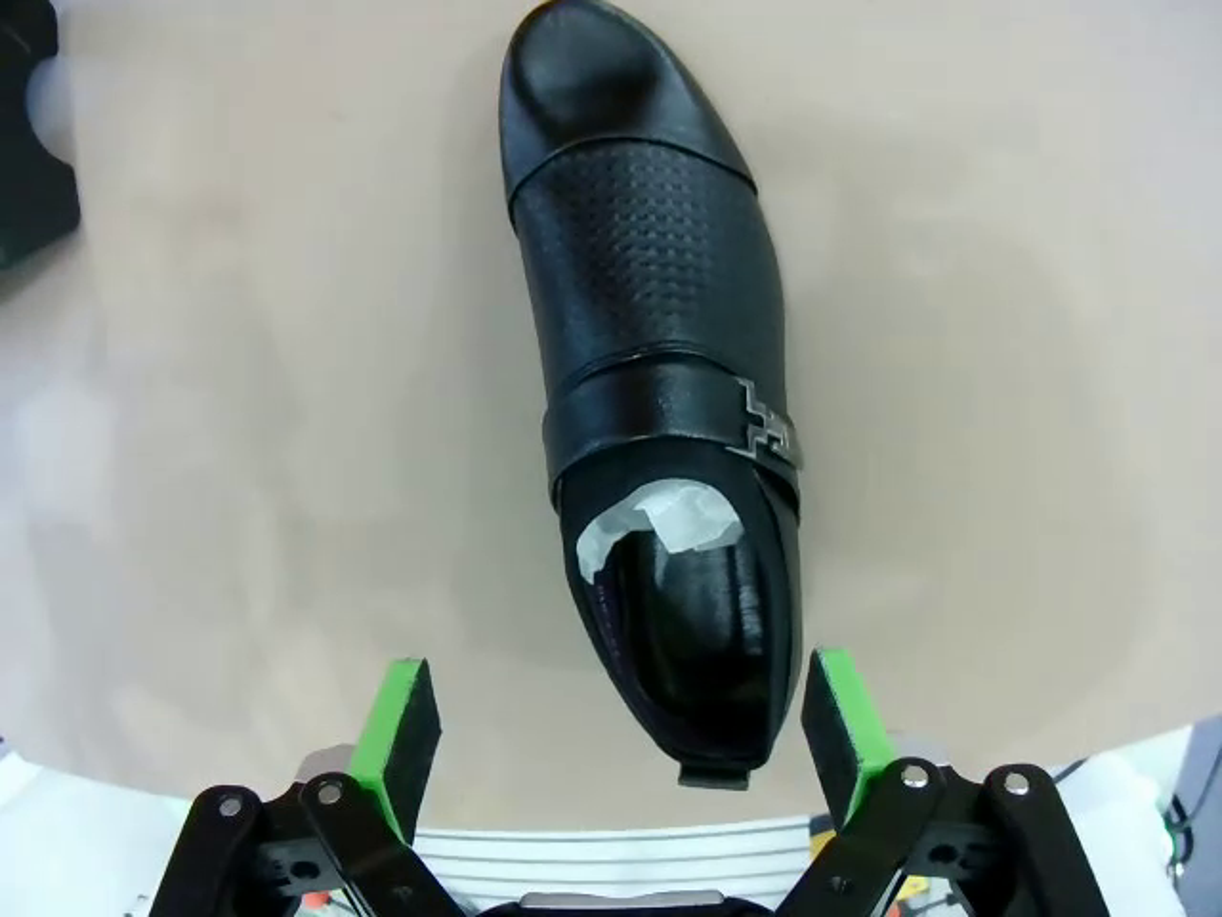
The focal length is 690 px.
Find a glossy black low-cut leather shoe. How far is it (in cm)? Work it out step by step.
Location: (631, 186)
Opposite edges: (548, 408), (782, 373)
Apparent size = sqrt((782 - 548)^2 + (408 - 373)^2) = 237 px
Real size: about 7.3 cm
Depth = focal length * real size / apparent size = 690 * 7.3 / 237 = 21.3 cm
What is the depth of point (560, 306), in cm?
20.6
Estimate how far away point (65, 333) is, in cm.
31.3
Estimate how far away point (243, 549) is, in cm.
33.4
